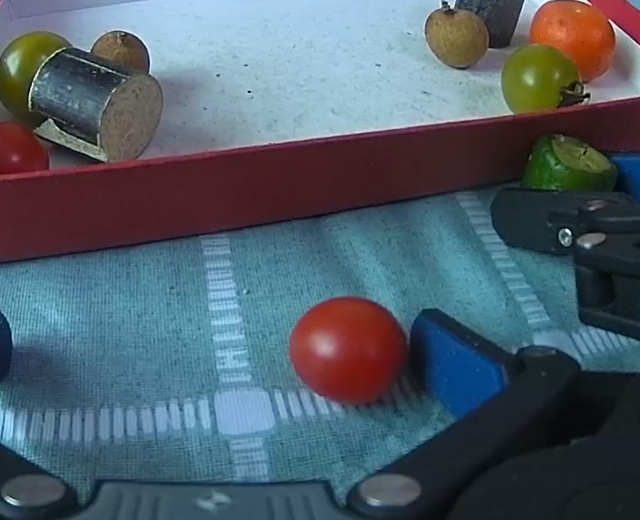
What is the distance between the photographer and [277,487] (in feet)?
0.22

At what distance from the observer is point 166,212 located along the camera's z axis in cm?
16.7

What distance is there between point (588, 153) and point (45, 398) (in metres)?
0.18

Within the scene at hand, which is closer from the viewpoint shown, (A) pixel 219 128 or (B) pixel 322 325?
(B) pixel 322 325

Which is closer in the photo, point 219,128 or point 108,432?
point 108,432

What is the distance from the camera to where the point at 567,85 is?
22.0 centimetres

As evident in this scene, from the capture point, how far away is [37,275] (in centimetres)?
16.2

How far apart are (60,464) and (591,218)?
0.14 m

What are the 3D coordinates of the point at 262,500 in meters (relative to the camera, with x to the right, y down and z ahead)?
(-0.005, 0.027, 0.064)

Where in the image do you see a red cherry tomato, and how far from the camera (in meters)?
(346, 349), 0.136 meters

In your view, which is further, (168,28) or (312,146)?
(168,28)

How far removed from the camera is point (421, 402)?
0.489ft

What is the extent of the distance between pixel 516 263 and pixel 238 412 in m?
0.10

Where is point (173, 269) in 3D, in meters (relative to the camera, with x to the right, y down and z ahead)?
(-0.042, 0.003, 0.171)

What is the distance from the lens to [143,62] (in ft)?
0.70

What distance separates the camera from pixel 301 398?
146 millimetres

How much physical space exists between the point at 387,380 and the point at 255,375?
0.03 meters

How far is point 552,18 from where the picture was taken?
258 millimetres
